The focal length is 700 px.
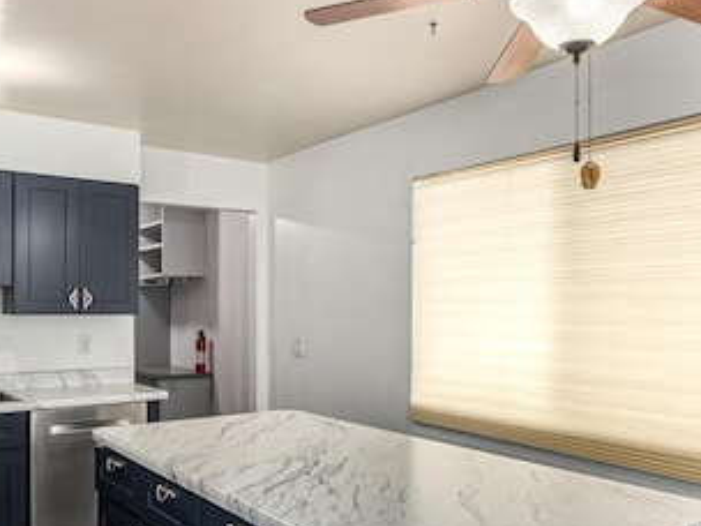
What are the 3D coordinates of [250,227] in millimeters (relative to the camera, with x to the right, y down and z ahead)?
(-746, -251, 5150)

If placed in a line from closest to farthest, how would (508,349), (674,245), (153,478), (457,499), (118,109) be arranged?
(457,499), (153,478), (674,245), (508,349), (118,109)

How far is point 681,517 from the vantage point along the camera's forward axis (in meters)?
1.53

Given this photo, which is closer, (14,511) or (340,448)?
(340,448)

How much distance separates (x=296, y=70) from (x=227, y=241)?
100 inches

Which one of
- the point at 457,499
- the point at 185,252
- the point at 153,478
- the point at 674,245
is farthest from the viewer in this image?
the point at 185,252

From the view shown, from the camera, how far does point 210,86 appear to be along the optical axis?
340 centimetres

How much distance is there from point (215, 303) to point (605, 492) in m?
4.40

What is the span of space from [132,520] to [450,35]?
2.12m

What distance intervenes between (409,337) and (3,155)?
2.44m

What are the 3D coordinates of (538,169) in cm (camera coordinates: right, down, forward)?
(83, -40, 315)

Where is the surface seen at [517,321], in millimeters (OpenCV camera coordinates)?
(755, 275, 3177)

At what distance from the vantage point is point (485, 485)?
1.81 m

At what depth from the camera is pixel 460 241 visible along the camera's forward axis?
3514 mm

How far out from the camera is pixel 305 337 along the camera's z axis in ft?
15.2

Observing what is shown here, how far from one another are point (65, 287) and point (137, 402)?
76 centimetres

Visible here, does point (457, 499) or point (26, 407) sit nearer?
point (457, 499)

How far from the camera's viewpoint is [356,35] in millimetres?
2784

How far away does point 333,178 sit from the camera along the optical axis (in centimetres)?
446

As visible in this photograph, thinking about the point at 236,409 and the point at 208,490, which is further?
the point at 236,409

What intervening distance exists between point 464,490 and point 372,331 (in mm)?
2325

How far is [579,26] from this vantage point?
1.52 meters

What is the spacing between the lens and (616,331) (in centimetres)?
277
